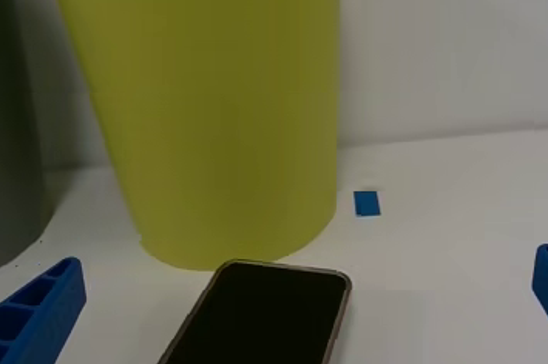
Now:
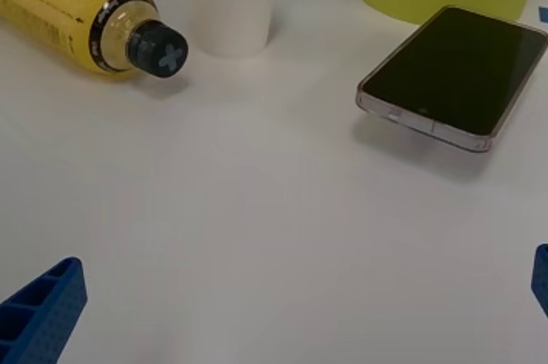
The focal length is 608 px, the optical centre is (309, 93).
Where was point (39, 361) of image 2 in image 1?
on the gripper
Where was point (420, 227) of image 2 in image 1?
out of view
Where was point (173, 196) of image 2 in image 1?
out of view
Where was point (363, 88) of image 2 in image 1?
out of view
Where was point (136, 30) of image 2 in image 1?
out of view
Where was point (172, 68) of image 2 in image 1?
out of view
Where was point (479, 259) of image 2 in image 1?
out of view
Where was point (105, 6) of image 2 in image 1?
out of view
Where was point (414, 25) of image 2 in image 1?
[207, 272]
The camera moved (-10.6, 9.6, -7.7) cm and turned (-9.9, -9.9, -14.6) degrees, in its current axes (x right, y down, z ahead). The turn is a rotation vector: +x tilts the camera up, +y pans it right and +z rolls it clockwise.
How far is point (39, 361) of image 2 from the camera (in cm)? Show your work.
In image 1: it moves with the camera, so can't triangulate
Depth ≈ 11.9 cm
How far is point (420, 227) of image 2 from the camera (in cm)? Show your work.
In image 1: out of view, so can't triangulate
Depth ≈ 30.3 cm
